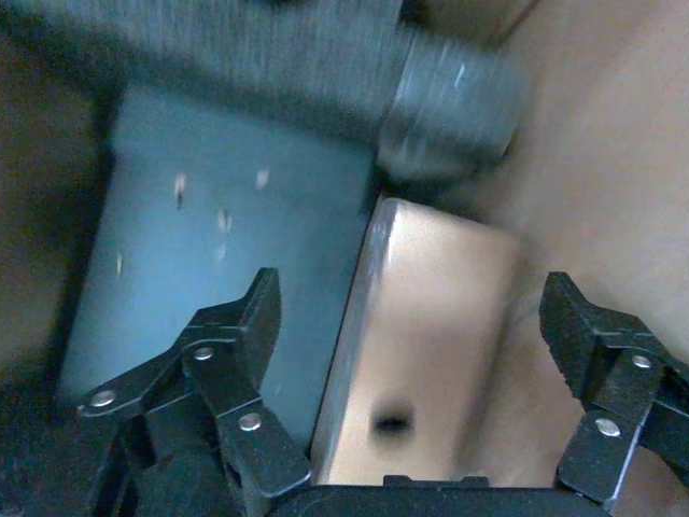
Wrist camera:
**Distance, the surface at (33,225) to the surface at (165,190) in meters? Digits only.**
0.074

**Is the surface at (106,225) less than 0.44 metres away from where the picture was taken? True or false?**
true

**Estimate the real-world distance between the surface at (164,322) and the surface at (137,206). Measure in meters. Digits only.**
0.073

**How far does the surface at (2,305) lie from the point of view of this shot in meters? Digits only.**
0.279

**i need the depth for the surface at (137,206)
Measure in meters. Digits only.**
0.298

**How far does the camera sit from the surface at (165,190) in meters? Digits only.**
0.297

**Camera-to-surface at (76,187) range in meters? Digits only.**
0.295

